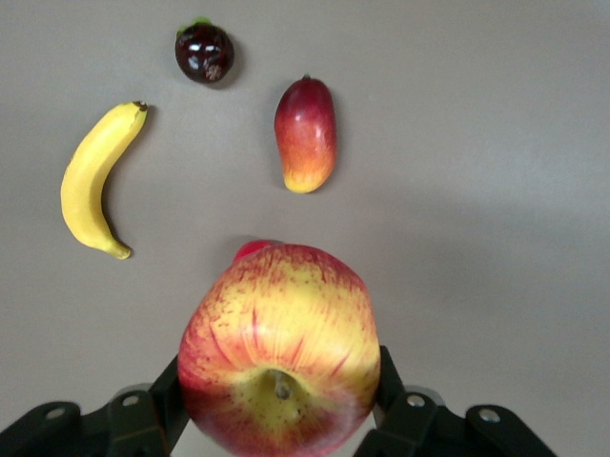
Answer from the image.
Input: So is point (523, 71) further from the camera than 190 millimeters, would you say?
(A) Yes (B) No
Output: A
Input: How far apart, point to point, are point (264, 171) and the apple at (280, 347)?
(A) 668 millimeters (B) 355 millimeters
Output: B
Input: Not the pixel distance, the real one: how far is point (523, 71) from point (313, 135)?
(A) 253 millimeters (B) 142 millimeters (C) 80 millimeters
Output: A
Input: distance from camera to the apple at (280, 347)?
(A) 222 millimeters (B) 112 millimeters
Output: B
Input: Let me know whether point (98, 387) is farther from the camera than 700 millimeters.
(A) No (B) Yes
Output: A
